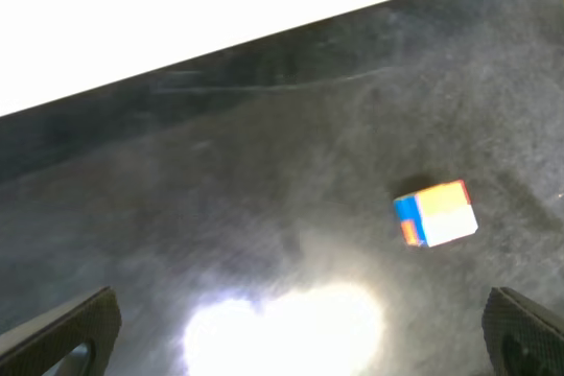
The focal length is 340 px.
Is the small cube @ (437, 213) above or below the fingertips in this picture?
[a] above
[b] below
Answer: a
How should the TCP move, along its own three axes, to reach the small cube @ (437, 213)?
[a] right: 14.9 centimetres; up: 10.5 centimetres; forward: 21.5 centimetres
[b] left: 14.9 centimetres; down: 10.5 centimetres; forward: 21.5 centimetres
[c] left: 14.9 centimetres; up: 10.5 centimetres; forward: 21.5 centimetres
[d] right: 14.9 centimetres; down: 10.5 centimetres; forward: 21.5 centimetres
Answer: d
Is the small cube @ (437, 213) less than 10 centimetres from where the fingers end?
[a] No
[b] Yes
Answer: a
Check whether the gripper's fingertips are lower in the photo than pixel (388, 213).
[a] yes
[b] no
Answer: a
